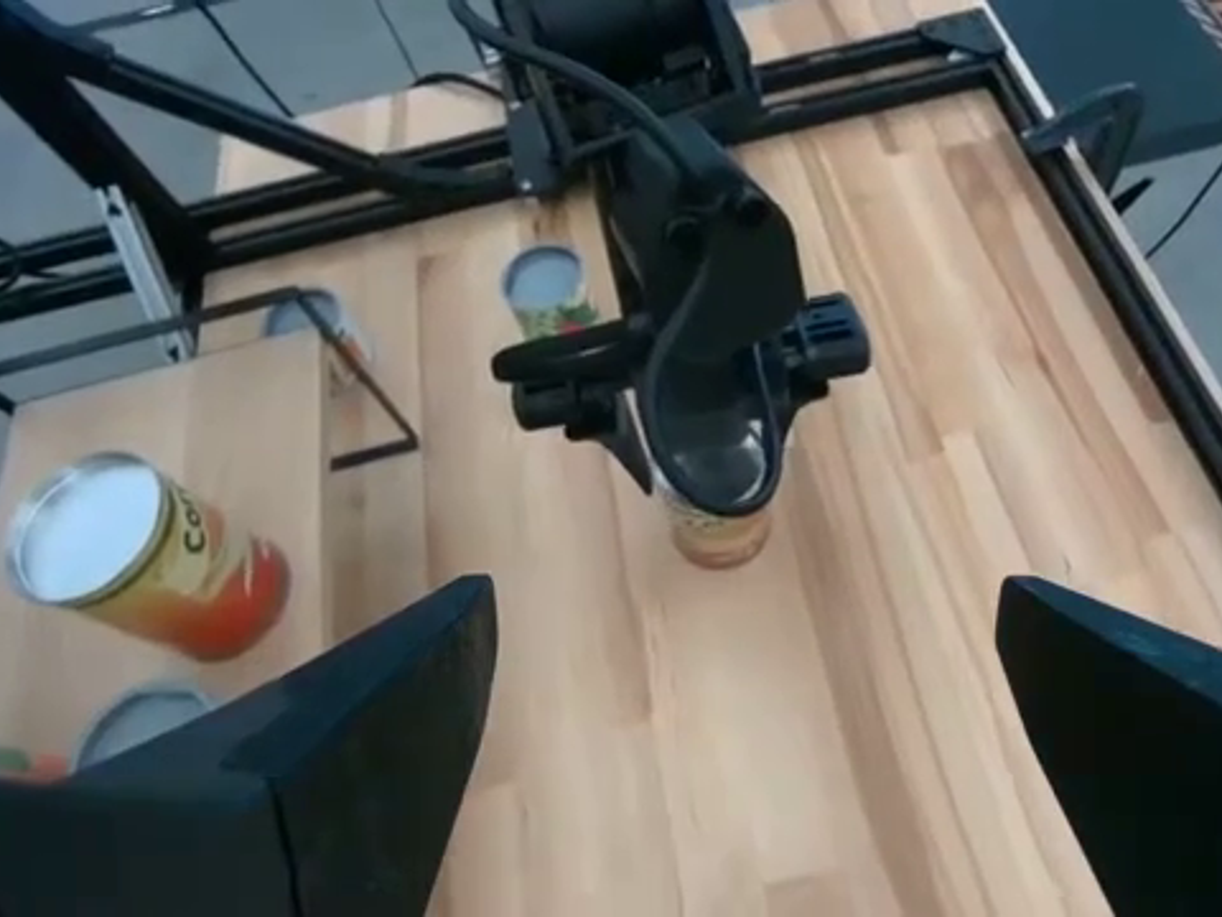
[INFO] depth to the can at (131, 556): 13.0 inches
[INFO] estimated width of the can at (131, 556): 2.6 inches
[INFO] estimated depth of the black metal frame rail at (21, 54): 21.8 inches
